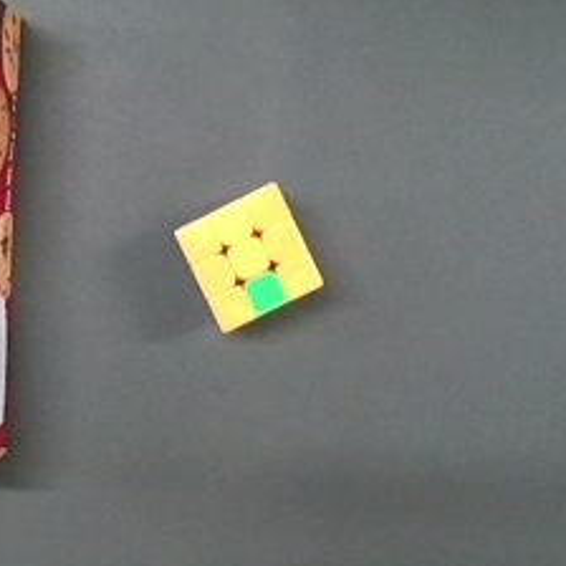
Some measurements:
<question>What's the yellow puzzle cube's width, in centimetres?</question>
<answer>5.5 centimeters</answer>
